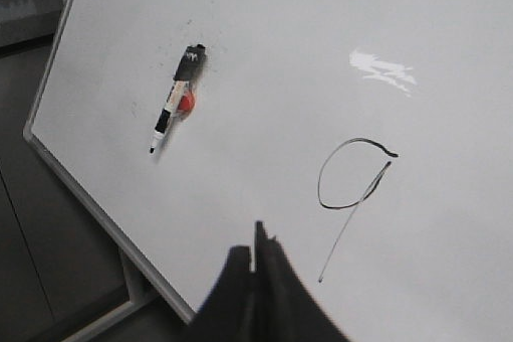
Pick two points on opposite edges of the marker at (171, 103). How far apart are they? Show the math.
Actual size ~ 14.7 cm
Opposite edges: (149, 151), (199, 44)
Size in pixels = sqrt((199 - 149)**2 + (151 - 44)**2) = 118 px
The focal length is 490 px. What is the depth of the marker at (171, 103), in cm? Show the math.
Distance = focal length * actual size / size in pixels = 490 * 14.7 / 118 = 61.0 cm
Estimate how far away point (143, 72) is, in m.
0.654
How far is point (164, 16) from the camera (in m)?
0.630
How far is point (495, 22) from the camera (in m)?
0.366
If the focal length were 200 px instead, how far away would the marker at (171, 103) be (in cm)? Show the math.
Distance = focal length * actual size / size in pixels = 200 * 14.7 / 118 = 24.9 cm
